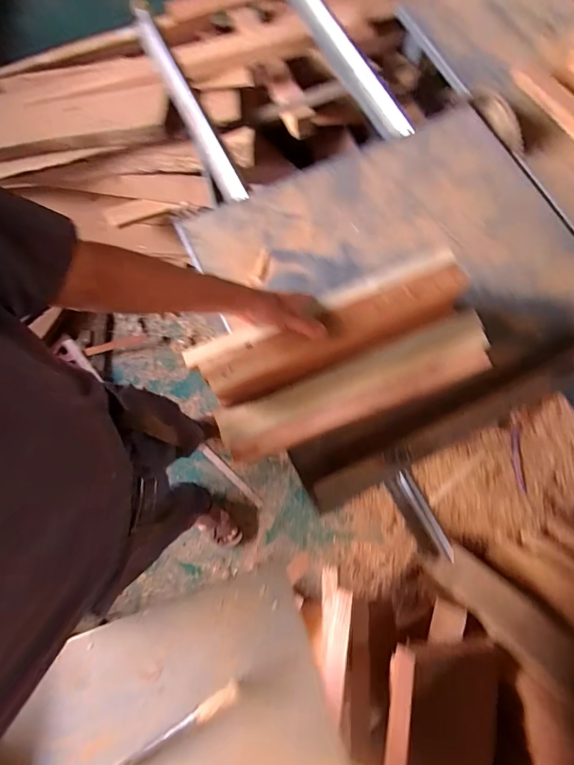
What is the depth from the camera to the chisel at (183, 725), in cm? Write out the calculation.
Edges: (125, 764), (240, 682)
True span across the line of sight: about 18.3 cm
Apparent span = sqrt((240 - 125)^2 + (764 - 682)^2) = 141 px
Focal length: about 390 px
Depth = focal length * true span / apparent span = 390 * 18.3 / 141 = 50.6 cm
